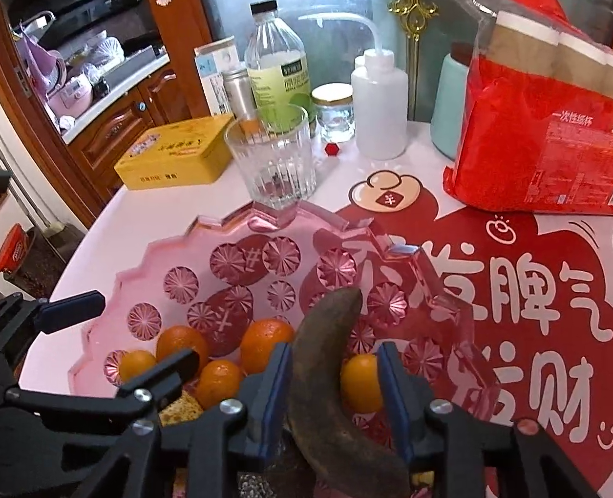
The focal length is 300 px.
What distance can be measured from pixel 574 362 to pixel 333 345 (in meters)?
0.209

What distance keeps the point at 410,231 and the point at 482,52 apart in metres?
0.180

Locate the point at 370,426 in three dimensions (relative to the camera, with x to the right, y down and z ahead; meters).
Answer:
(0.042, 0.120, 0.172)

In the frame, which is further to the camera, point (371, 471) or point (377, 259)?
point (377, 259)

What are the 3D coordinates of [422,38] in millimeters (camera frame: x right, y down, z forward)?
(148, -294, 312)

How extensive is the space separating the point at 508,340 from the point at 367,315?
0.401 ft

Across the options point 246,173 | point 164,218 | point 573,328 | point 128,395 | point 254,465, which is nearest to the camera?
point 254,465

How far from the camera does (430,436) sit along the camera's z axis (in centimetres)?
6.4

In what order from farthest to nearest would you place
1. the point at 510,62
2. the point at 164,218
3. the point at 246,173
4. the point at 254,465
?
the point at 164,218 → the point at 246,173 → the point at 510,62 → the point at 254,465

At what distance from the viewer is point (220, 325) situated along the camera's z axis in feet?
0.748

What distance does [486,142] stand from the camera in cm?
21.6

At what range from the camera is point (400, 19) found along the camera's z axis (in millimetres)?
307

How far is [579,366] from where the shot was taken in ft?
0.509

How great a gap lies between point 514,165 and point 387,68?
159 mm

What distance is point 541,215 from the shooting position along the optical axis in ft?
0.831

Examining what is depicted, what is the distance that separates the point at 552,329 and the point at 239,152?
324 mm

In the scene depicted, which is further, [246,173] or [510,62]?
[246,173]

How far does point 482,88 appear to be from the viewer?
18.8 cm

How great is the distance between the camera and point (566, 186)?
0.698 ft

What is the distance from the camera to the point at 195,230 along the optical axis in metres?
0.223

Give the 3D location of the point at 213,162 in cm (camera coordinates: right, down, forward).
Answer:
(-12.0, -11.0, 35.9)

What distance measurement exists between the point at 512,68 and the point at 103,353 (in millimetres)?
380

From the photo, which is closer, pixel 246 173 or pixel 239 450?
pixel 239 450
